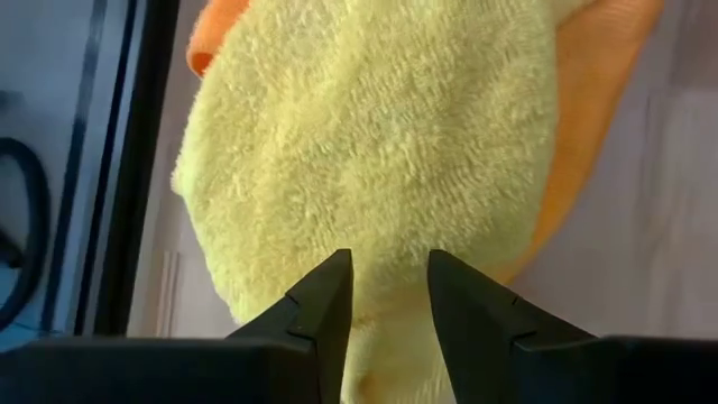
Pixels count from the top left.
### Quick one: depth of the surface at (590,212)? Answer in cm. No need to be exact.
14

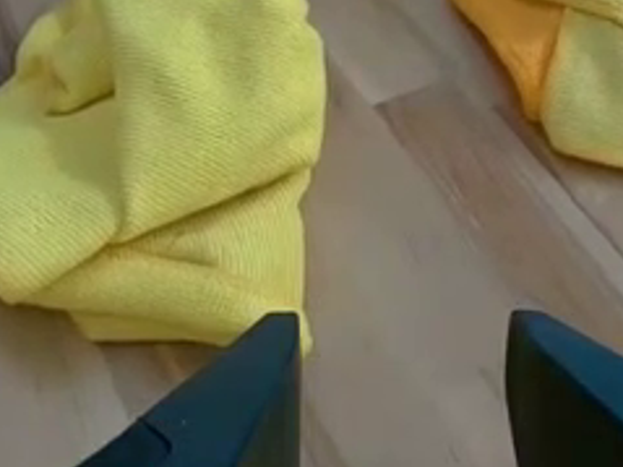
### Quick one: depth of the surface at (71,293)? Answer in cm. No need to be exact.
26

